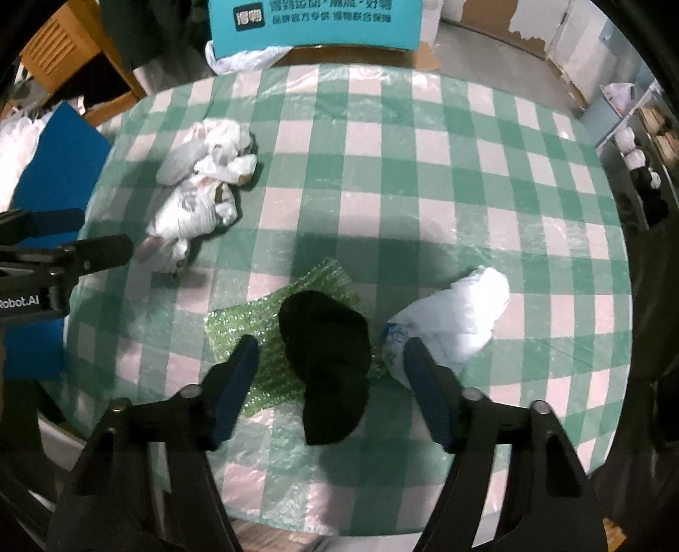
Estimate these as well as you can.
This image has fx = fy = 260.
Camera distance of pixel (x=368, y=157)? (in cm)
~19.6 cm.
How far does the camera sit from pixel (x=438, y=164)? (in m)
~0.190 m.
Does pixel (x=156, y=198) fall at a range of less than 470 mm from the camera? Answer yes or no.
Yes.
